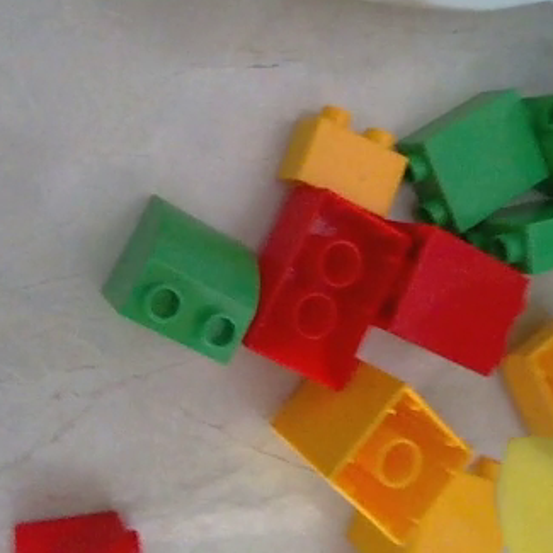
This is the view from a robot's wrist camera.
> Direction check: does moving the green brick at 184,279 to the green lego at 475,159 mean going left or right in the image?
right
> With respect to the picture, does the green lego at 475,159 head down or up to reach the green brick at 184,279?
down
> Would advancing the gripper 10 inches along its pointing direction leave the fingertips short of the point level with the green lego at 475,159? Write 1 for yes and 0 for no.
0
